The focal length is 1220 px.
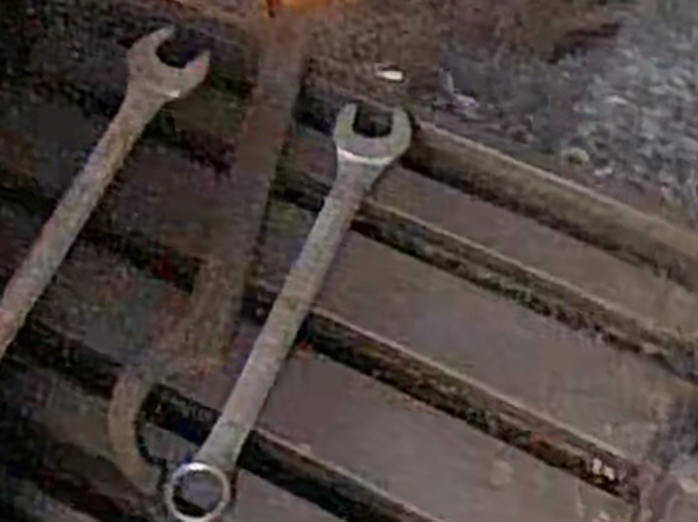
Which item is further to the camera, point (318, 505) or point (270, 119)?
point (270, 119)

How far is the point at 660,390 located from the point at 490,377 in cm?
7.4

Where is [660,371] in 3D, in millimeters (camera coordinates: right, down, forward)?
(138, 49, 542)

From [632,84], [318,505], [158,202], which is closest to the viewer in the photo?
[318,505]

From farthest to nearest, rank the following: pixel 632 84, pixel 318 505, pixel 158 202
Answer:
pixel 632 84 → pixel 158 202 → pixel 318 505

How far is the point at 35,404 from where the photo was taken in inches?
21.20

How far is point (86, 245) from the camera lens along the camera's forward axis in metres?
0.580

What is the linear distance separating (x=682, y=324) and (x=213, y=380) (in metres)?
0.212

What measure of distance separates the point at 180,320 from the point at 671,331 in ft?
0.732

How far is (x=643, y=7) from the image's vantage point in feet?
2.683

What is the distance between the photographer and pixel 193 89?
0.615 meters

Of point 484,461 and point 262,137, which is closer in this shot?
point 484,461

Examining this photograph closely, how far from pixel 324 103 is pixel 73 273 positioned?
0.493ft

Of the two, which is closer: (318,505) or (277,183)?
(318,505)

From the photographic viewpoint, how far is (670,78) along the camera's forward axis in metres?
0.806

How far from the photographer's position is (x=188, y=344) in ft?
1.831

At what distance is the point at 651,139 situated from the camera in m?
0.801

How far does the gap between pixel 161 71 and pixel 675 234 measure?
262 mm

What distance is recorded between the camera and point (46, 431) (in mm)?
533

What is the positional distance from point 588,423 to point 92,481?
218mm

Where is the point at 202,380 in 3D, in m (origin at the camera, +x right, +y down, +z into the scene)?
(-0.066, 0.054, 0.548)

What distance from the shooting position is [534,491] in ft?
1.706

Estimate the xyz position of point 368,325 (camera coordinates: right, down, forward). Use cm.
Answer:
(0.9, 3.0, 56.1)
